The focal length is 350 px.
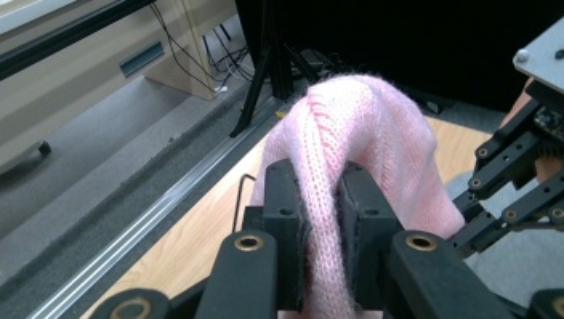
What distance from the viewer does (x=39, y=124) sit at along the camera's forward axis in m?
1.191

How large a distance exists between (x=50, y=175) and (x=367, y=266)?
1812mm

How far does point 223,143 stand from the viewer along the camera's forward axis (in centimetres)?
155.8

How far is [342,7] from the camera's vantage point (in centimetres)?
151.8

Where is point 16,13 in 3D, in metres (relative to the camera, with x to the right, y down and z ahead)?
(-0.771, -0.424, 1.005)

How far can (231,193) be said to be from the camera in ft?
1.855

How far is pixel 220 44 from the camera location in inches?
84.11

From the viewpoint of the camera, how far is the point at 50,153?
5.429 feet

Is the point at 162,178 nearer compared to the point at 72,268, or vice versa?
the point at 72,268

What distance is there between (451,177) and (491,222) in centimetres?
33.6

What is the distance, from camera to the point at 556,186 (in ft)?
0.668

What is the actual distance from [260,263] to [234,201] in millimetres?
497

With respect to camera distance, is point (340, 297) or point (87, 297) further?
point (87, 297)

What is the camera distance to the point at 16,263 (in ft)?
4.054

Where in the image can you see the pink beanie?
[354,137]

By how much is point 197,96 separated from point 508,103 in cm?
142.2

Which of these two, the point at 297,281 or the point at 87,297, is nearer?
the point at 297,281

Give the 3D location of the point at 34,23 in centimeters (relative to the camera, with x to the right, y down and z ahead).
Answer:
(-75.5, -41.5, 105.4)
